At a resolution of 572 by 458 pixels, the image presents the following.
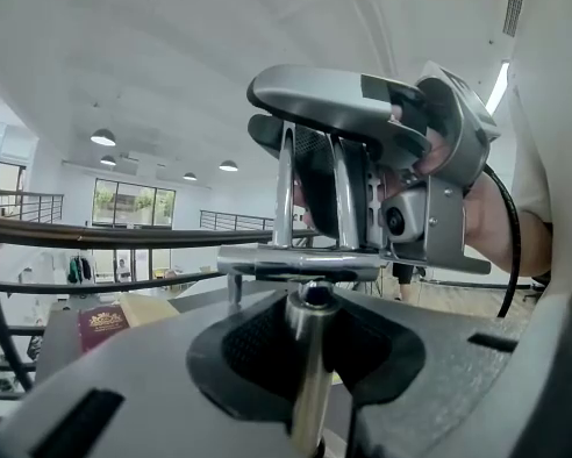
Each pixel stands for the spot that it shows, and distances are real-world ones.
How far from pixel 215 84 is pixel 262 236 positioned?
356.3 centimetres

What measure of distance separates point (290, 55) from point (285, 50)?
0.378 ft

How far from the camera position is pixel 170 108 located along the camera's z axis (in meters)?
3.311

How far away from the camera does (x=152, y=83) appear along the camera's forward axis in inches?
94.83

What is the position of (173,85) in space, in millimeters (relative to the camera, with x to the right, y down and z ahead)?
(-2420, -2882, 2608)

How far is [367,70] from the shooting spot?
205.2 centimetres

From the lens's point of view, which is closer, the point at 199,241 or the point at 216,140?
the point at 199,241

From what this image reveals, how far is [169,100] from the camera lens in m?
3.031

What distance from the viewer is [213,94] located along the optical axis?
119.28 inches

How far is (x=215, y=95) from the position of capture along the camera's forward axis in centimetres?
307.4

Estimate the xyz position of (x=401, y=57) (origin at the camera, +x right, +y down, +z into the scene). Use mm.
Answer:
(1662, -2439, 1501)

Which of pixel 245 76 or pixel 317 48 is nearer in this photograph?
pixel 317 48

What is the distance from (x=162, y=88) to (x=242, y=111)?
6.281 feet

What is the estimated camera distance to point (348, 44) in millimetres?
1636

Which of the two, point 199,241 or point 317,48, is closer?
point 199,241

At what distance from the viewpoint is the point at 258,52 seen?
1.998 meters

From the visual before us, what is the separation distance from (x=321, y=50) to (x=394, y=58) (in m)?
1.135

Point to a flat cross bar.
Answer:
[302,257]
